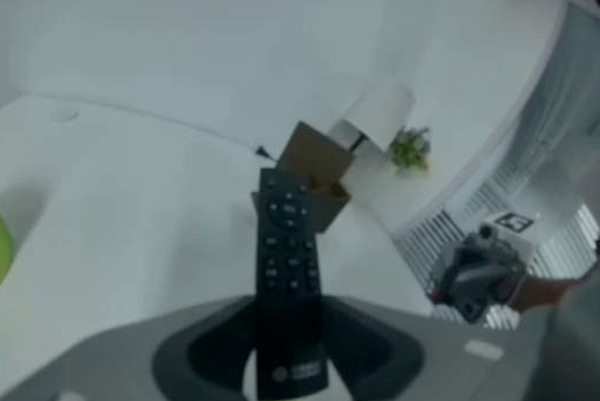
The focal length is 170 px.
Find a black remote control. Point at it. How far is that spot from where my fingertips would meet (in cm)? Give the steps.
Where the fingertips would meet: at (298, 291), depth ~ 11.0 cm
Black remote control: at (288, 319), depth ~ 9.4 cm
Ahead = object depth - fingertip depth = 9.4 - 11.0 = -1.6 cm
Right of the fingertips ~ -0.7 cm
Down from the fingertips ~ 1.1 cm
Distance = sqrt(ahead**2 + right**2 + down**2) = sqrt((-1.6)**2 + (-0.7)**2 + 1.1**2) = 2.1 cm
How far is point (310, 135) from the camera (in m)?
0.260
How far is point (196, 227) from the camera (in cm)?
21.6
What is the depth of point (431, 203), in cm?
56.5
